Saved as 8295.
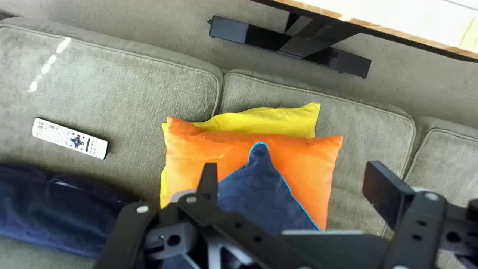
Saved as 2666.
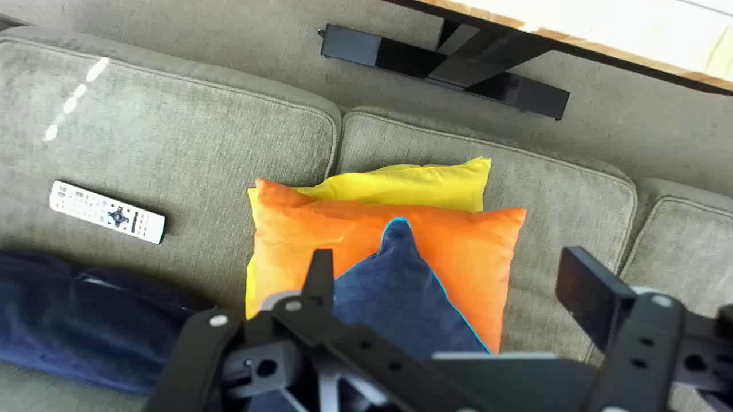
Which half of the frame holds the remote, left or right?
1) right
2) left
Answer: 2)
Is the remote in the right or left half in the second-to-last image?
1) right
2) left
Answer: 2)
